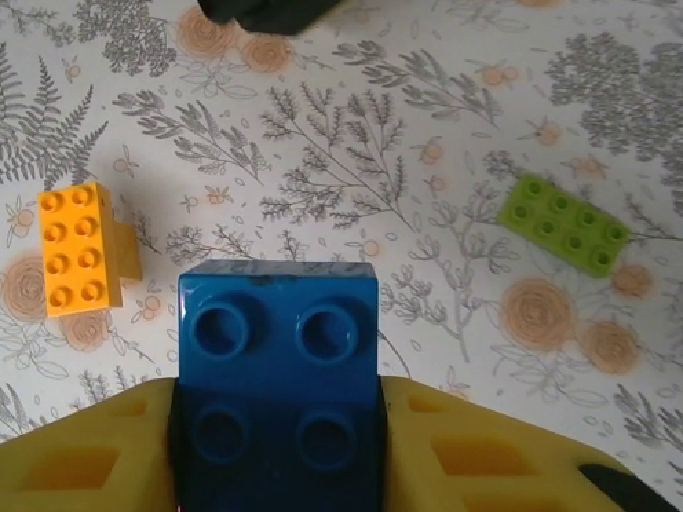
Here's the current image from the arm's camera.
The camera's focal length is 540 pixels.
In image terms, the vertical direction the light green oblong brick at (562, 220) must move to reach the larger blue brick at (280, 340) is down.
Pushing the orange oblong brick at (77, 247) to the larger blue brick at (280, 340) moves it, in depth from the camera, closer
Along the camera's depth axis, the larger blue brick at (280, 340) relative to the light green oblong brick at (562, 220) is closer.
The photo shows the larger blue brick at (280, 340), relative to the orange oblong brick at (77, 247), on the right.
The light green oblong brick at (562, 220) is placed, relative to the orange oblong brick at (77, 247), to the right in this shot.
